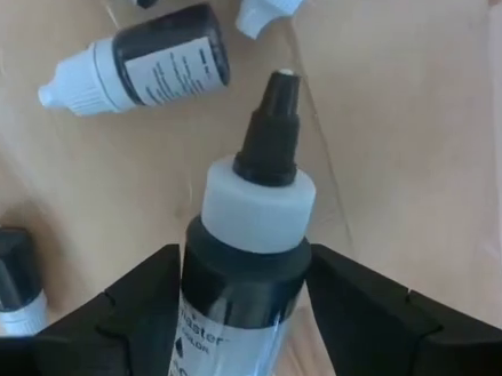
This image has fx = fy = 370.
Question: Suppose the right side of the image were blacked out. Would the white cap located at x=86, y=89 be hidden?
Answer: no

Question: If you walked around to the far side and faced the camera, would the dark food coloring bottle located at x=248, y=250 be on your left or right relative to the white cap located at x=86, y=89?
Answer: left

